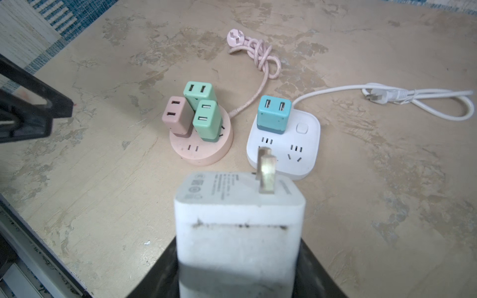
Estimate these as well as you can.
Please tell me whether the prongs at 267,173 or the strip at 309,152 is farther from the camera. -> The strip is farther.
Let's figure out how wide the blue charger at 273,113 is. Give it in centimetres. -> It measures about 3.9 centimetres.
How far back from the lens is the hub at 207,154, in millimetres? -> Its depth is about 248 millimetres.
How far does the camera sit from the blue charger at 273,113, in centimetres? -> About 20.9 centimetres from the camera.
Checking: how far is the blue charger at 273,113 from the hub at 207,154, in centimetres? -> About 10.9 centimetres apart.
